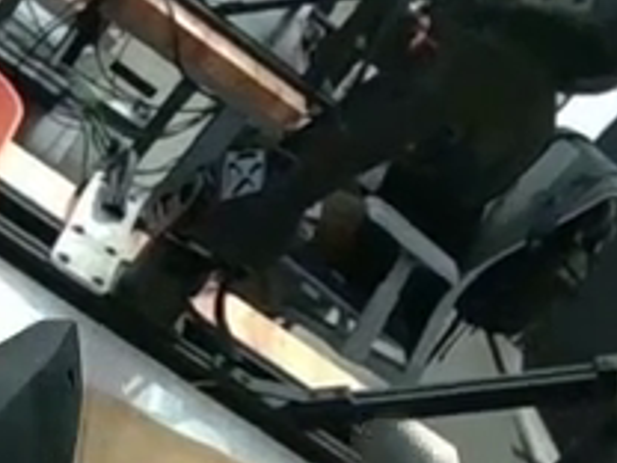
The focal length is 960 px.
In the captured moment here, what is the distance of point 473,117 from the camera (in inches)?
22.47

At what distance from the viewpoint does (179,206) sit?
0.723 m

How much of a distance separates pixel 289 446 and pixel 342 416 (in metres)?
0.047

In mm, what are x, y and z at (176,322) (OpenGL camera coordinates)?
(-103, -69, -741)

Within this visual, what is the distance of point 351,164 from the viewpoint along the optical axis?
63.7 cm

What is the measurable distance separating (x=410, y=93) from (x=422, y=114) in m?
0.014

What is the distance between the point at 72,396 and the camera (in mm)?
103

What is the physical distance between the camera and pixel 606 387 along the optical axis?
74.8 cm

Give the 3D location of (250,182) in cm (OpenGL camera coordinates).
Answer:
(-4.2, 3.5, -68.9)

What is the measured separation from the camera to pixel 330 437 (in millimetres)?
765

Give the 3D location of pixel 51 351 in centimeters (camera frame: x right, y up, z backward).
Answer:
(-2.6, -1.2, -9.6)

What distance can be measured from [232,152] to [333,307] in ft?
4.196

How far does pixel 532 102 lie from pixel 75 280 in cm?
35.7

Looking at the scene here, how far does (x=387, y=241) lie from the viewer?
1976 mm

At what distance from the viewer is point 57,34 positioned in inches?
119.80

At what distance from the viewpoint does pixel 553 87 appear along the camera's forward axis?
534mm
